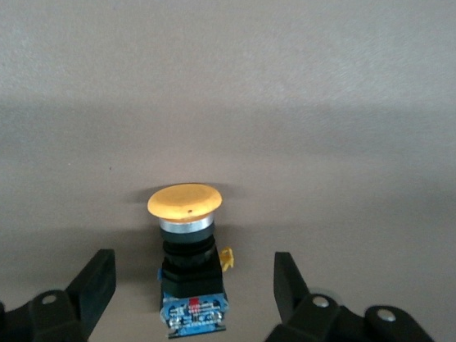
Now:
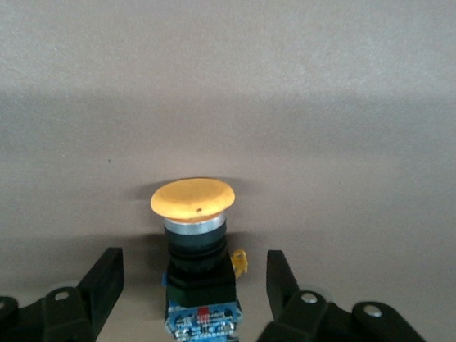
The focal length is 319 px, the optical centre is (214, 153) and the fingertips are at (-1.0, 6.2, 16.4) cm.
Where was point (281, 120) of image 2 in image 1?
[263, 132]
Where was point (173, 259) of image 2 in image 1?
[168, 255]
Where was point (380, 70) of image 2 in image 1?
[350, 88]
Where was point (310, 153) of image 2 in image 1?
[289, 161]
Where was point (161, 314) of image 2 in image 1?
[156, 304]
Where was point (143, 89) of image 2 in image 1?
[141, 105]
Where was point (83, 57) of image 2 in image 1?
[88, 77]
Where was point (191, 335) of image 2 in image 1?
[183, 323]
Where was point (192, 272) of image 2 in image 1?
[184, 267]
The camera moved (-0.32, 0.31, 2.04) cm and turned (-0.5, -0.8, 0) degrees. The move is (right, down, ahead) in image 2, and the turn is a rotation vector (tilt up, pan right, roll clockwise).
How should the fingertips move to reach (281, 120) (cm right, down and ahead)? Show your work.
In image 1: (263, 132)
Lens distortion: small
Without the rotation = (263, 132) rotated by (0.5, 0.8, 0) degrees = (268, 129)
Disparity in x = 268 - 281 = -13 px
Pixels from centre = 268 - 214 = 54 px
Depth = (focal length × move right - pixels from centre × move ahead) / disparity = (319 × (-0.32) - 54 × 2.04) / (-13) = (-102.08 - 110.16) / (-13) = -212.24 / (-13) = 16.3 cm
Right of the camera = (x - centre x) × depth / focal length = (281 - 214) × 16.3 / 319 = 3.4 cm
Down from the camera = (y - centre y) × depth / focal length = (120 - 153) × 16.3 / 319 = -1.7 cm
From the fingertips = (right, down, depth) - fingertips = (3.4, -1.7, 16.3) - (-1.0, 6.2, 16.4) = (4.4, -7.9, -0.1) cm
Between the fingers? no
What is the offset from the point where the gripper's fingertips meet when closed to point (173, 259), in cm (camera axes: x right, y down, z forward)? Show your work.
In image 1: (168, 255)
Lens distortion: small
Without the rotation = (168, 255) rotated by (0.5, 0.8, 0) degrees = (173, 252)
Disparity in y = 252 - 259 = -7 px, too small to triangulate
Depth by eye ≈ 14.5 cm
Right of the camera = (x - centre x) × depth / focal length = (173 - 214) × 14.5 / 319 = -1.9 cm
Down from the camera = (y - centre y) × depth / focal length = (259 - 153) × 14.5 / 319 = 4.8 cm
From the fingertips = (right, down, depth) - fingertips = (-1.9, 4.8, 14.5) - (-1.0, 6.2, 16.4) = (-0.9, -1.4, -1.9) cm
Between the fingers? maybe
